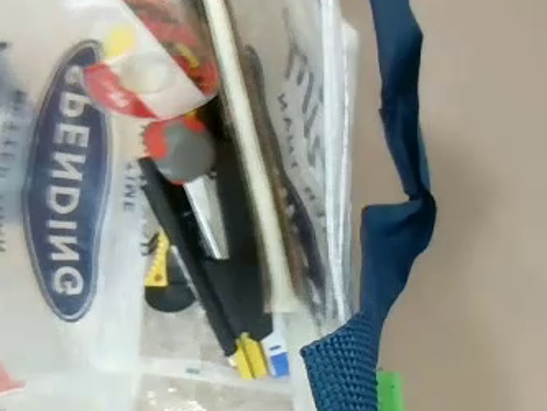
Pixel (506, 229) is at a depth of 34.6cm.
Pixel (539, 360) sits 34.1cm from the camera.
Pixel (475, 188) appears at a camera distance of 35.0cm.
As the crow flies, pixel (459, 207) to pixel (526, 133) is 6.3cm.
Measured point to point, pixel (506, 168) and pixel (506, 229) are 3.7cm apart.
The distance from the camera to pixel (459, 207) is 35.2cm.
The camera's distance to pixel (526, 133) comes out to 34.3cm.
The estimated depth of pixel (506, 168) from the camera is 34.6cm.
